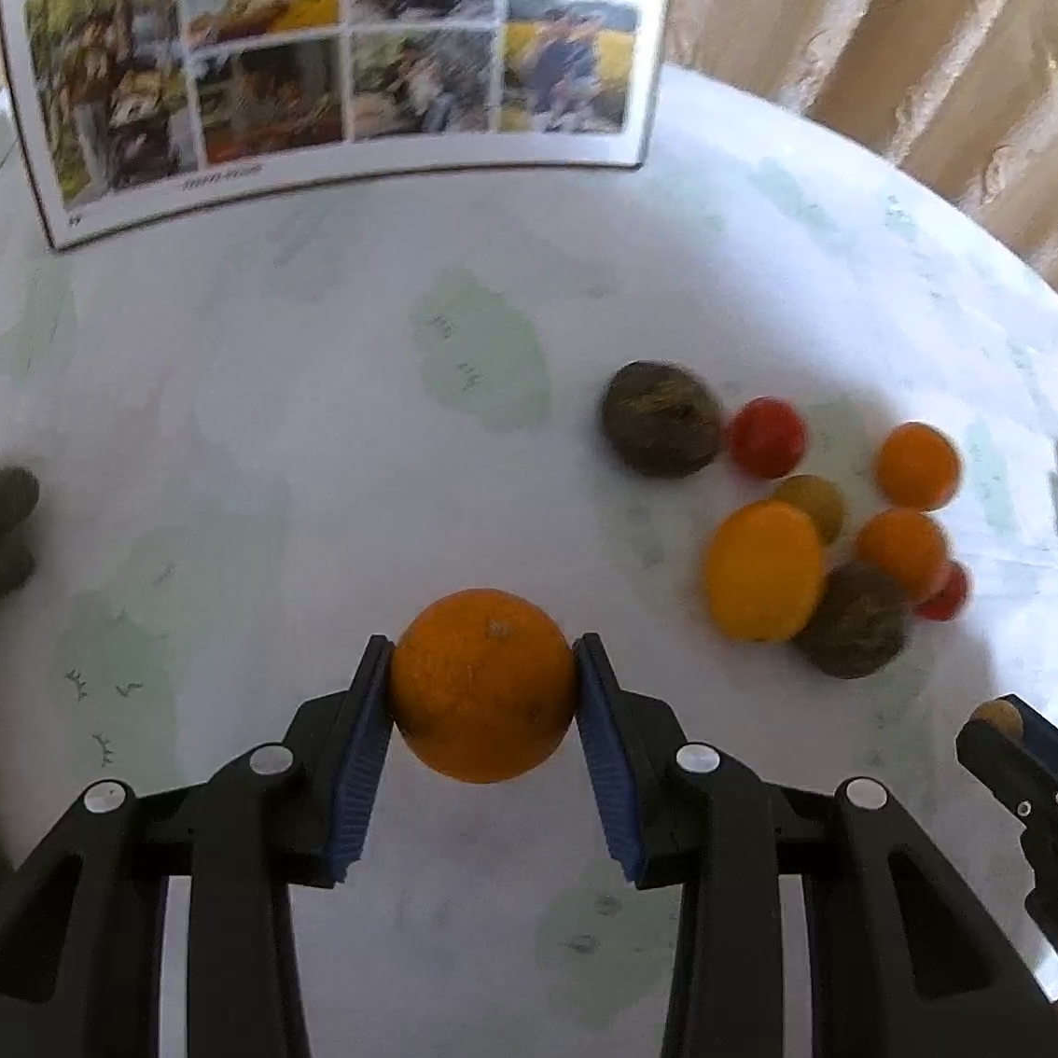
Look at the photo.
The photo booklet gets reached by a sideways scan starting at the image centre if the scan goes which way, right or left?
=> left
A lid slides in horizontally and hides the photo booklet only after hiding the orange at <481, 669>. From which side of the image does it enter: left or right?
=> right
To crop the dark brown round fruit at <658, 416> out of the photo while keeping the photo booklet, which edge should you trim from: bottom or top?
=> bottom
To stack the dark brown round fruit at <658, 416> on top of the orange at <481, 669>, which way across the picture must the dark brown round fruit at <658, 416> be moved, right or left?
=> left
